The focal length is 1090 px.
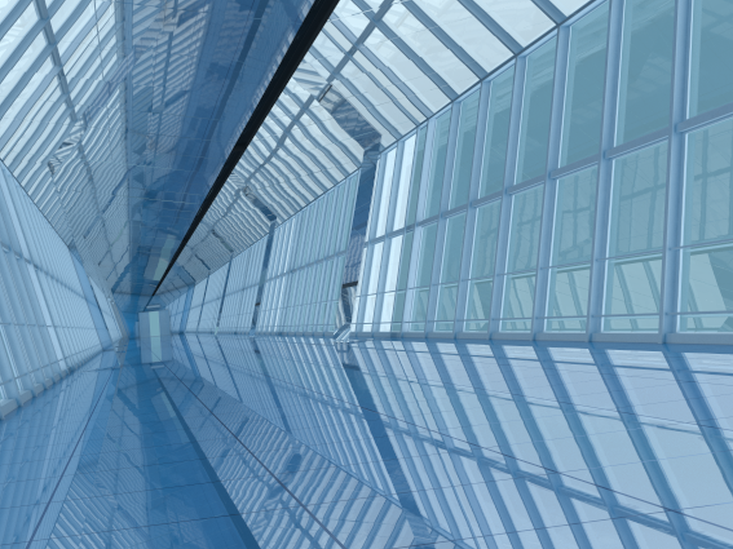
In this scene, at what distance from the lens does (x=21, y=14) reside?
1175 cm

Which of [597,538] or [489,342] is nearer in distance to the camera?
[597,538]

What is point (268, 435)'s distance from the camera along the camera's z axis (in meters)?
7.26

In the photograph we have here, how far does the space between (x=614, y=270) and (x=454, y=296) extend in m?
5.38

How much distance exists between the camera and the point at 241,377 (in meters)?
14.6

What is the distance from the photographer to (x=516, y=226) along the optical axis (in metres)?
35.3

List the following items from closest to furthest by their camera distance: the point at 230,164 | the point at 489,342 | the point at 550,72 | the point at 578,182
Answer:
the point at 489,342, the point at 230,164, the point at 578,182, the point at 550,72

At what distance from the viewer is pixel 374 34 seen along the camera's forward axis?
1296 cm

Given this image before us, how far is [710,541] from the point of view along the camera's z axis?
338 cm

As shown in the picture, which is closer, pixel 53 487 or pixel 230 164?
pixel 53 487

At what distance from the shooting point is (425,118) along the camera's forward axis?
80.2ft

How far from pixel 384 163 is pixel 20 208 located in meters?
8.02

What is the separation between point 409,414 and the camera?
7755 millimetres

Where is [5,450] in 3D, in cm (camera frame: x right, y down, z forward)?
(-249, 118, 805)

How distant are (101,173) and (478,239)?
15329 mm

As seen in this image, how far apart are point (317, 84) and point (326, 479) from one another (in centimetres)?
1068

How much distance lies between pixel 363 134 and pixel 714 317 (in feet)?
51.8

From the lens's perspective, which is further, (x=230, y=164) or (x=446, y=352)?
(x=230, y=164)

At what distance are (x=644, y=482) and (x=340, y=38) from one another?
29.2 feet

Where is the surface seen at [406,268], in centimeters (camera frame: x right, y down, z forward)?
(143, -32, 4188)

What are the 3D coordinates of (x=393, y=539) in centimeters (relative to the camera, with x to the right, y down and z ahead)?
(7, 77, 381)

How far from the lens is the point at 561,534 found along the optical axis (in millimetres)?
3657

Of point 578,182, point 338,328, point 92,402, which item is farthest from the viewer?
point 578,182
